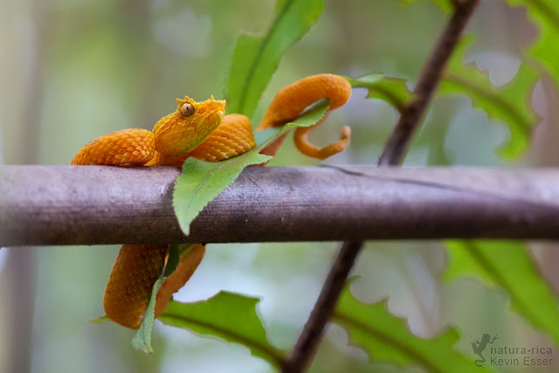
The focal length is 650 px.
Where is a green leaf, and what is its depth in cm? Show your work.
Location: (224, 172)
Edge pixels: (173, 205), (327, 102)
Size in pixels = √((327 − 173)² + (205 − 102)²) = 185 px
Physical size ≈ 7.5 cm
Distance = focal length × physical size ÷ size in pixels = 650 × 7.5 ÷ 185 = 26.4 cm
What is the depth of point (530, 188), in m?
0.353
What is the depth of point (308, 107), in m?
0.336
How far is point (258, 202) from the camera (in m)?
0.279
